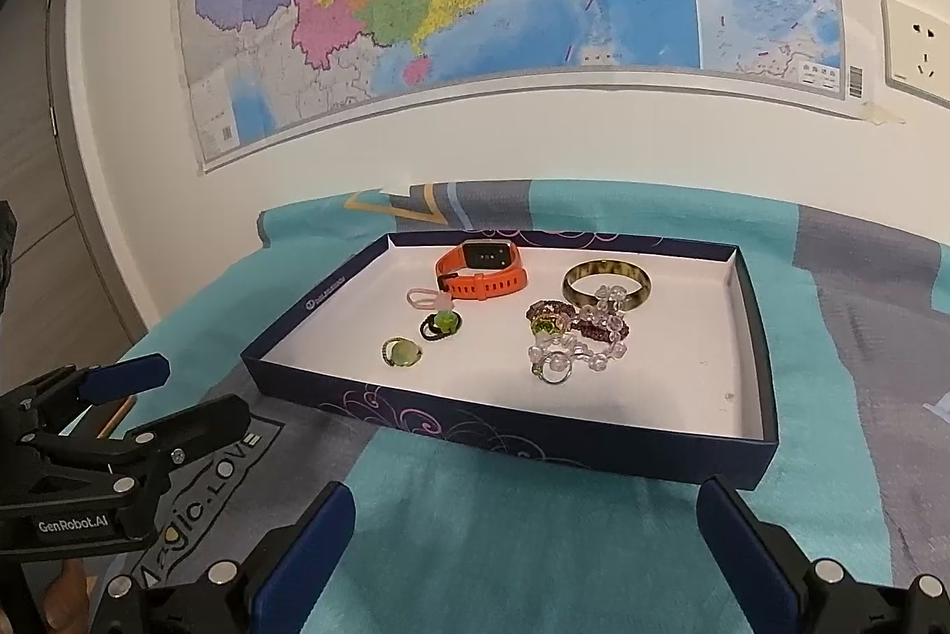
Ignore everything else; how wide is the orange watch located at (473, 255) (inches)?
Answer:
2.4 in wide.
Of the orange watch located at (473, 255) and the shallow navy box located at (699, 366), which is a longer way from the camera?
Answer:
The orange watch, by depth.
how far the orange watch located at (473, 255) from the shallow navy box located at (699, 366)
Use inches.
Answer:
Looks like 7.8 in.
